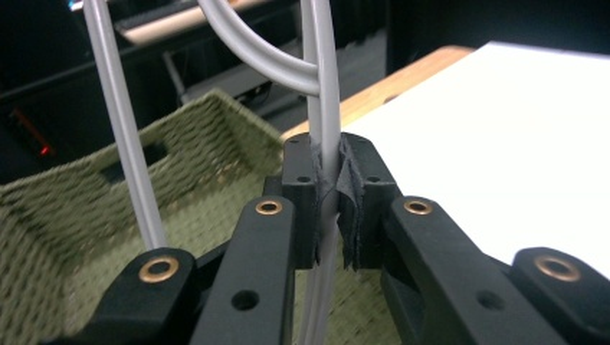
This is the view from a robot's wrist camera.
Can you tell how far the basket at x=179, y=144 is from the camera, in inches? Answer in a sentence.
Measured from the camera, the basket at x=179, y=144 is 15.9 inches away.
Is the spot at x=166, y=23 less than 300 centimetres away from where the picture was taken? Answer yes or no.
yes
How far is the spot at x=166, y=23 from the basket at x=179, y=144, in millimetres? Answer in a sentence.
From the spot at x=166, y=23 to the basket at x=179, y=144 it is 994 millimetres.
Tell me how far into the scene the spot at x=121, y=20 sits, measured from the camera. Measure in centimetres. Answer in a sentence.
Seen from the camera, the spot at x=121, y=20 lies at a depth of 148.6 centimetres.
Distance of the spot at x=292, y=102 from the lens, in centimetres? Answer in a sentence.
The spot at x=292, y=102 lies at roughly 216.6 centimetres from the camera.
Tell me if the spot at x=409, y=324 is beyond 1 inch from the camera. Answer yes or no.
yes
